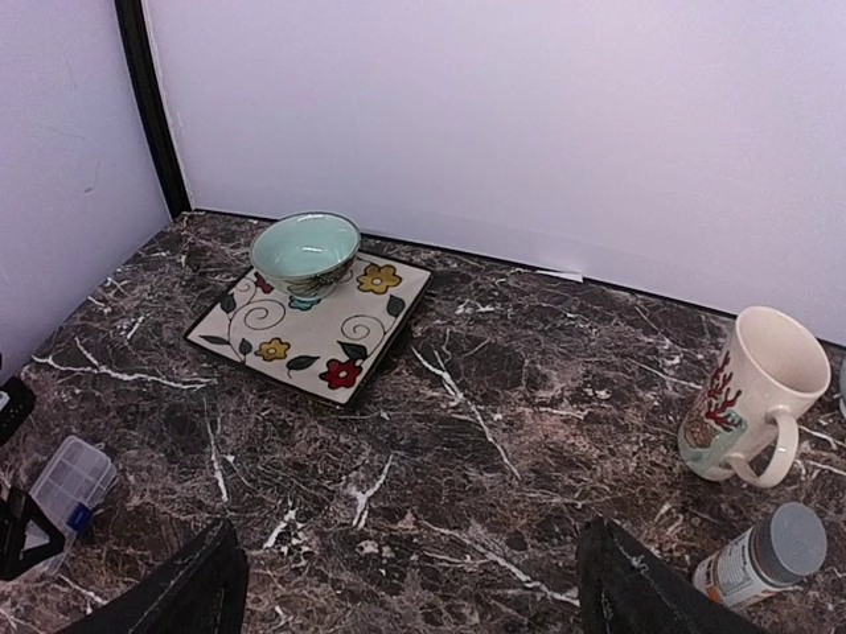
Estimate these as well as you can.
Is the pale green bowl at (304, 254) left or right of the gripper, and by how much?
The side offset from the fingertips to the pale green bowl works out to 12.3 cm left.

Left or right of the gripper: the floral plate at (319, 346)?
To grasp the floral plate, the jaws have to slide left.

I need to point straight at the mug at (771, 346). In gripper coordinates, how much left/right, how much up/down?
To line the gripper up with the mug at (771, 346) in its own frame, it should move 29.8 cm right and 6.0 cm down.

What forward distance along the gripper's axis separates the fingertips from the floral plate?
For the fingertips to be even with the floral plate, the arm must advance 32.5 cm.

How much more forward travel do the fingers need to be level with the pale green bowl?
Along the gripper's pointing direction, the pale green bowl lies ahead of the fingertips by 42.0 cm.

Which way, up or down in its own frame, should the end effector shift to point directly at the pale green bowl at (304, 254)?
For pointing at the pale green bowl at (304, 254), the required vertical shift in the end effector's frame is down.

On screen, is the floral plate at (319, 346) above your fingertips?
Yes.

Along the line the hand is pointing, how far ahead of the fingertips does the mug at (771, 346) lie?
The remaining forward travel before the fingers are even with the mug at (771, 346) is 19.4 cm.

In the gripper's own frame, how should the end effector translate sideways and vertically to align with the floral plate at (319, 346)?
Aligning the claw with the floral plate at (319, 346) in the gripper's frame takes 9.3 cm left and 12.9 cm down.

